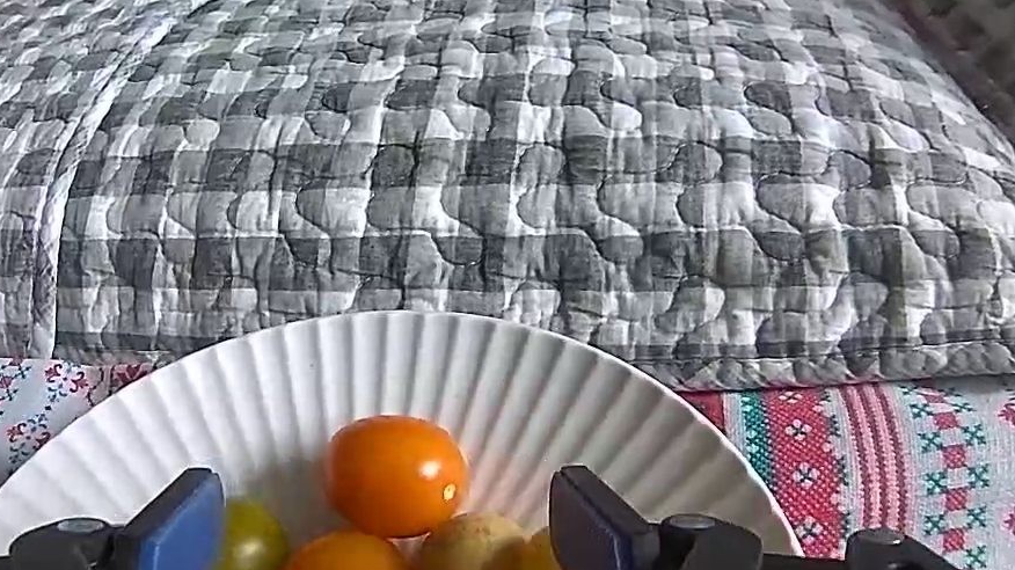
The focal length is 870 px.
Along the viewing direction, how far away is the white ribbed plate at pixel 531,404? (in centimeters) Close to 21.4 cm.
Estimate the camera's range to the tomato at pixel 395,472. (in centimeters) It's roughly 19.5 cm from the lens.
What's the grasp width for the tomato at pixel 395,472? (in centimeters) Looks like 3.4 cm.
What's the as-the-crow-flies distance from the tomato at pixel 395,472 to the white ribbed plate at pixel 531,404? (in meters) That's roughly 0.041 m.
